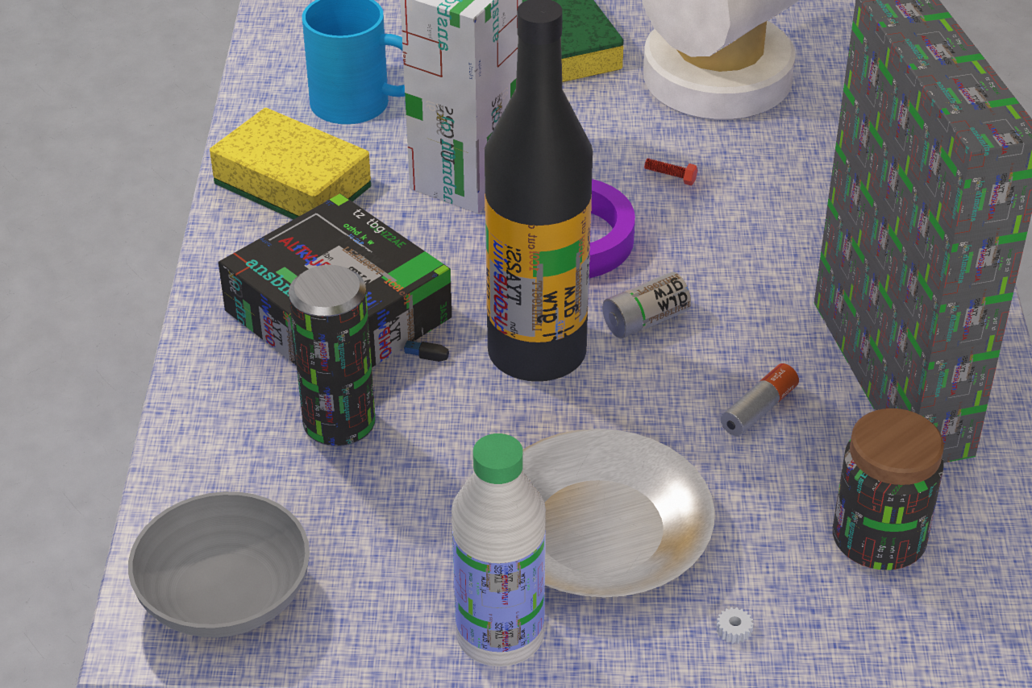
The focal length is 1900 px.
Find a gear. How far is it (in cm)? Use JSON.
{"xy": [735, 619], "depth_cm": 124.8}
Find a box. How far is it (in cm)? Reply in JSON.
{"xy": [354, 244], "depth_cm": 146.4}
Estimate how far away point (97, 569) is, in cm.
212.1
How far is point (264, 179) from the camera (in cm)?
155.9
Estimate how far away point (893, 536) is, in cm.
125.6
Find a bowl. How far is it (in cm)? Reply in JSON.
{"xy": [219, 563], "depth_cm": 128.6}
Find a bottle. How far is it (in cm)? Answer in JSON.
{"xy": [538, 213], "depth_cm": 131.6}
